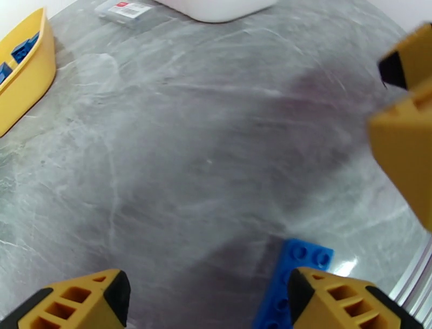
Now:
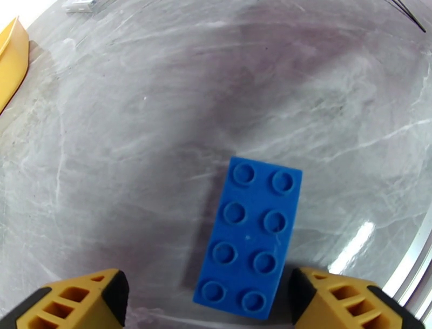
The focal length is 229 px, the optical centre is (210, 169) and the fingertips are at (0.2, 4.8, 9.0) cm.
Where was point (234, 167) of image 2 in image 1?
[293, 247]
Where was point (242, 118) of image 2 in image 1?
[293, 198]
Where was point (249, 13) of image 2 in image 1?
[300, 86]
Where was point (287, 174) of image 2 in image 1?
[326, 254]
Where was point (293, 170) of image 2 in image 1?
[329, 250]
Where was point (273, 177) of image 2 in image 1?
[317, 255]
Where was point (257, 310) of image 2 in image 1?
out of view
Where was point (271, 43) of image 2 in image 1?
[319, 126]
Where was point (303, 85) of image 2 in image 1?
[338, 172]
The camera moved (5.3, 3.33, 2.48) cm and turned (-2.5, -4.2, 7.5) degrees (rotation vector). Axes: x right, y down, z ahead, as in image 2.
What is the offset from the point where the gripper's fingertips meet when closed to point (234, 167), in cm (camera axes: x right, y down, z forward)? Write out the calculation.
Match in image 1: (293, 247)
Lens distortion: too large to triangulate
Depth by eye ~ 9.5 cm
Right of the camera = (x - centre x) * depth / focal length = (234 - 210) * 9.5 / 229 = 1.0 cm
Down from the camera = (y - centre y) * depth / focal length = (167 - 169) * 9.5 / 229 = -0.1 cm
Offset = (right, down, depth) - fingertips = (1.0, -0.1, 9.5) - (0.2, 4.8, 9.0) = (0.8, -4.9, 0.5) cm
Between the fingers? no
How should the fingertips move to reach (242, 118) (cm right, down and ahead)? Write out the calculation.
Match in image 1: (293, 198)
Lens distortion: small
Without the rotation = (293, 198) rotated by (2.5, 4.2, -7.5) degrees = (315, 176)
Parallax in x = 315 - 242 = 73 px
Pixels from centre = 315 - 210 = 105 px
Depth = (focal length * move right - pixels from centre * move ahead) / parallax = (229 * 5.3 - 105 * 2.48) / 73 = (1213.7 - 260.4) / 73 = 953.3 / 73 = 13.1 cm
Right of the camera = (x - centre x) * depth / focal length = (242 - 210) * 13.1 / 229 = 1.8 cm
Down from the camera = (y - centre y) * depth / focal length = (118 - 169) * 13.1 / 229 = -2.9 cm
Offset = (right, down, depth) - fingertips = (1.8, -2.9, 13.1) - (0.2, 4.8, 9.0) = (1.6, -7.7, 4.1) cm
Between the fingers? no
